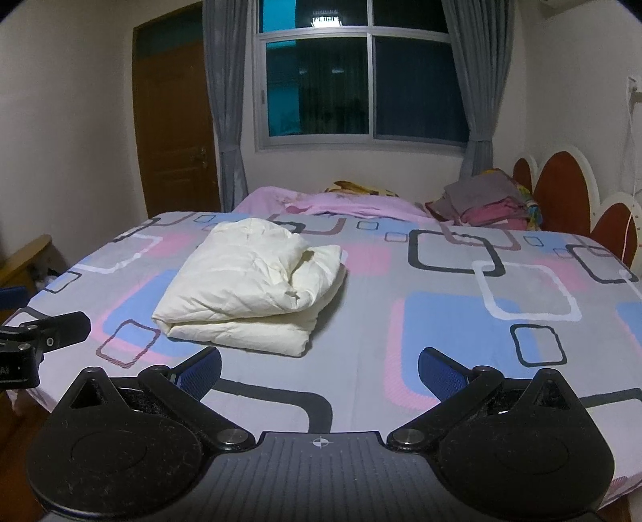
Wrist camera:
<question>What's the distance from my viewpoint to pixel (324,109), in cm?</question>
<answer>Along the camera's viewing axis, pixel (324,109) is 199.2 cm out.</answer>
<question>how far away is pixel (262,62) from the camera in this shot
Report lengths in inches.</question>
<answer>Pixel (262,62) appears at a camera distance of 72.1 in.</answer>
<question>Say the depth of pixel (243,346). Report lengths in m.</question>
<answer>Relative to the camera, pixel (243,346) sits at a depth of 0.380 m.</answer>
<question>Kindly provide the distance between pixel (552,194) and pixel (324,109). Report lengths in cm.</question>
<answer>The 3D distance between pixel (552,194) and pixel (324,109) comes to 167.9 cm.</answer>
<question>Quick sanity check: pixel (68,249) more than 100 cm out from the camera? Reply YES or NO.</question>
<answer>YES</answer>
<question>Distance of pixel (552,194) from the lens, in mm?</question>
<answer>Pixel (552,194) has a depth from the camera of 1352 mm.</answer>
